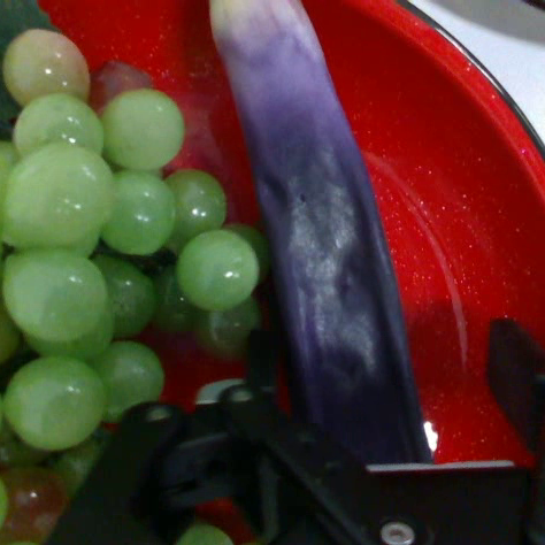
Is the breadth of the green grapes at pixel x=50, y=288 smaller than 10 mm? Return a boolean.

false

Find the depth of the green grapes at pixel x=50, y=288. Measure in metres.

0.142 m

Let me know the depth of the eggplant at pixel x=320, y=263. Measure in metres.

0.177 m

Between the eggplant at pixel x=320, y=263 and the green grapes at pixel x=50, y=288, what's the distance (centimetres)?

6.7 cm

